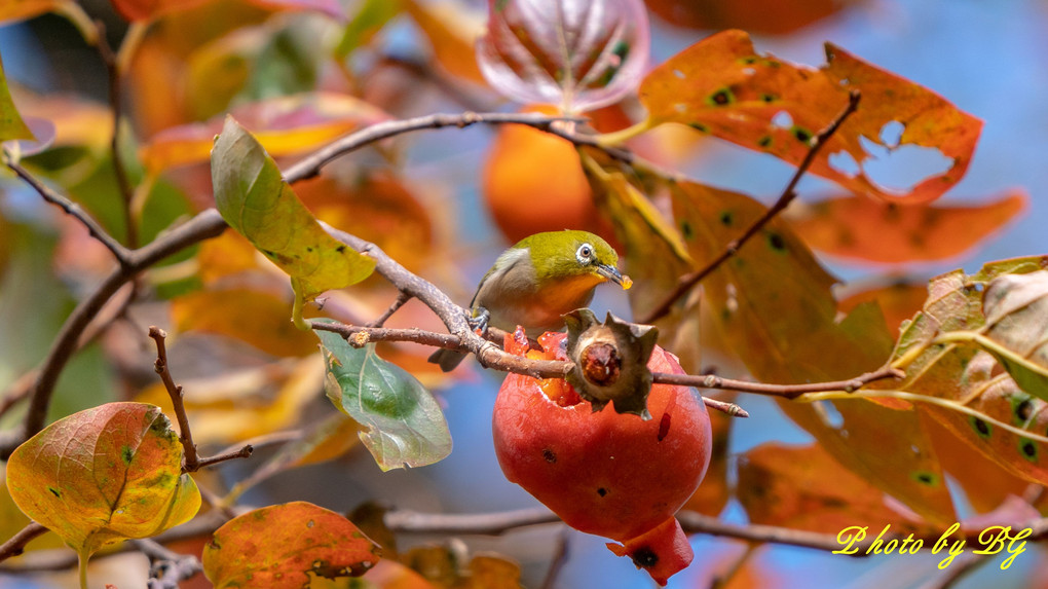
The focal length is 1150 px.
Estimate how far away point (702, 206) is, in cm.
48.5
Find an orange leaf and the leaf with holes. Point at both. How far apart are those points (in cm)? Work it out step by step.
Orange leaf: pixel (807, 109), depth: about 44.7 cm
Leaf with holes: pixel (805, 341), depth: about 45.2 cm
Offset in the image plane: about 9.1 cm
Depth offset = 45.2 - 44.7 = 0.5 cm
Total distance = sqrt(offset in the image plane^2 + depth offset^2) = sqrt(9.1^2 + 0.5^2) = 9.1 cm
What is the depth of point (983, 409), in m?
0.35
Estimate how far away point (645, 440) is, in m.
0.34
